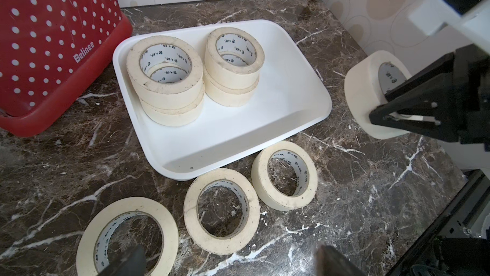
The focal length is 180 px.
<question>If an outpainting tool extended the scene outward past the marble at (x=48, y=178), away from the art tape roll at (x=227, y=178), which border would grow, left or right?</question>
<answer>left</answer>
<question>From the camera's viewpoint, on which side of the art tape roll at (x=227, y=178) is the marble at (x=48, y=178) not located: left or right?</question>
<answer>right</answer>
